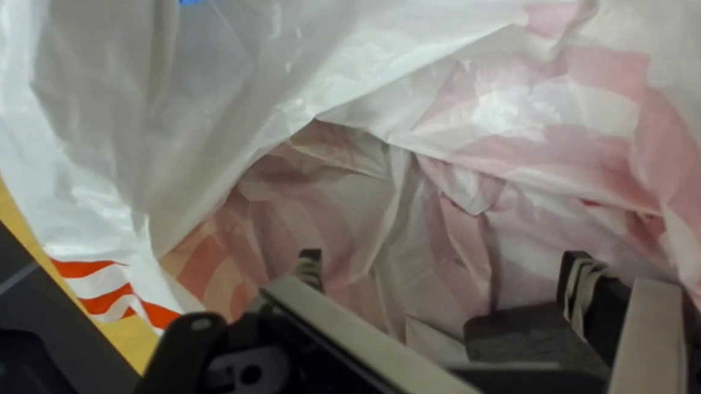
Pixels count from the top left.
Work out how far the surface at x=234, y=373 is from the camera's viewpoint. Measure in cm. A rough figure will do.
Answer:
11 centimeters from the camera.
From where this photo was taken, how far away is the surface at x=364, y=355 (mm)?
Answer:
Depth: 86 millimeters.
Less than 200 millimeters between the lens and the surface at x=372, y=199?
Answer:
No
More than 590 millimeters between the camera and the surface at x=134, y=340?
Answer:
No
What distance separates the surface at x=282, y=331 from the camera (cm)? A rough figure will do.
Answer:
It's roughly 10 centimeters from the lens.
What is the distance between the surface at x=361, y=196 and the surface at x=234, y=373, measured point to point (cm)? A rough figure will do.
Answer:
19 centimeters
